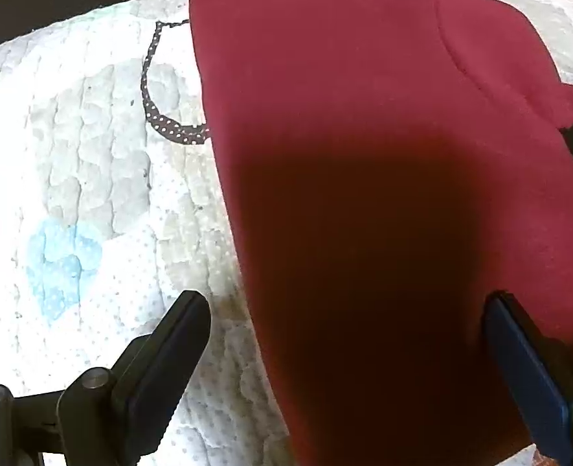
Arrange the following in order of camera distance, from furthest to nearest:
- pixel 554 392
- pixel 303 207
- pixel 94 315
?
pixel 94 315, pixel 303 207, pixel 554 392

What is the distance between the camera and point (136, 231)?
18.8 cm

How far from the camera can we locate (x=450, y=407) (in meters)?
0.104

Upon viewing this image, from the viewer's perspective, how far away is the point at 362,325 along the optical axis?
115 mm

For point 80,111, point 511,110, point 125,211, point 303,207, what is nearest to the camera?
point 303,207

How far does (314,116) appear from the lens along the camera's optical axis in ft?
0.464

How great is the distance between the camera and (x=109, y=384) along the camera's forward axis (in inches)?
2.96

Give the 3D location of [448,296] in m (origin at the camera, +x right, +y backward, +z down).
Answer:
(0.050, -0.117, 0.021)

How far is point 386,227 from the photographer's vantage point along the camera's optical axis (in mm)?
125

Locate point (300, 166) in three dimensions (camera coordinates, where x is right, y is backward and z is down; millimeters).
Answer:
(4, -133, -22)

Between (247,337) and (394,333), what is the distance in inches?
2.80

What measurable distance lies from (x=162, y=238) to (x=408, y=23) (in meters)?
0.159

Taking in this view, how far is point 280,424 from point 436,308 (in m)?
0.079

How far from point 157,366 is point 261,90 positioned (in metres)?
0.107

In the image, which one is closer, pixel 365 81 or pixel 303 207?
pixel 303 207

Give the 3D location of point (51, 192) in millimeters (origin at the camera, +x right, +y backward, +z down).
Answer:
(-136, -200, -19)

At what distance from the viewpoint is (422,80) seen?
152 millimetres

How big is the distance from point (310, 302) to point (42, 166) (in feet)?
0.620

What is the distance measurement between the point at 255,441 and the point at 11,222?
0.177 meters

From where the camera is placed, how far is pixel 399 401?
10.6 cm

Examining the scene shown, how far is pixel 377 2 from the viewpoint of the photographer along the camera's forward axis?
6.88 inches

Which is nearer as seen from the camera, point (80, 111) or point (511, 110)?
point (511, 110)
